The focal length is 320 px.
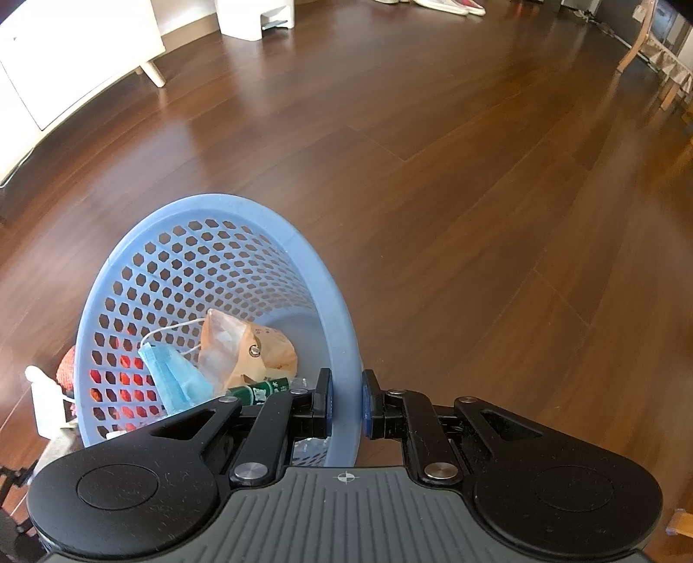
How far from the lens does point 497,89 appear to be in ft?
1.816

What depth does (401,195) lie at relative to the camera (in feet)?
1.352

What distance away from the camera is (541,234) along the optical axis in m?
0.405

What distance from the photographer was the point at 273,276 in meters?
0.203

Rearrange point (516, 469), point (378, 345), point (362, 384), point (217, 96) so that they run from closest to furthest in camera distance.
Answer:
point (516, 469)
point (362, 384)
point (378, 345)
point (217, 96)

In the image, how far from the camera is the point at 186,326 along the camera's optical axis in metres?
0.210

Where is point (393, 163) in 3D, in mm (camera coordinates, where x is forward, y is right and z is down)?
(433, 67, -199)

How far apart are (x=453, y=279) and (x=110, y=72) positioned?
65.7 cm

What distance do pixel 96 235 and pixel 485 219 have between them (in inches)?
21.62

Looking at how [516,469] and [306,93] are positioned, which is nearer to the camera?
[516,469]

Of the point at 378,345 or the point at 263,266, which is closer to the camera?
the point at 263,266

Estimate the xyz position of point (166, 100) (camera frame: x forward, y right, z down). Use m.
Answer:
(0.487, -0.356, -0.403)

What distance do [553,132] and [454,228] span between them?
1.322 feet

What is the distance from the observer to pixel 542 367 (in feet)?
1.106

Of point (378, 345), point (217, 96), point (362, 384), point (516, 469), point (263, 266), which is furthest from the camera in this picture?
point (217, 96)

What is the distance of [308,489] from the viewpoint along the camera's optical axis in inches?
2.08

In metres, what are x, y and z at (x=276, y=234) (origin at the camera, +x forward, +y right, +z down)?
(0.136, -0.029, -0.030)

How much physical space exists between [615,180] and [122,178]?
2.983ft

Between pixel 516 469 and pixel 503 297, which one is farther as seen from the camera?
pixel 503 297

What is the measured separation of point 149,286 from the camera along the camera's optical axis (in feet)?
0.596

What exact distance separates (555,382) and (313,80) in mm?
623

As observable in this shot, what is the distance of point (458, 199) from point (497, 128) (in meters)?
0.226

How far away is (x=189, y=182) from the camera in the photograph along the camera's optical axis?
398mm
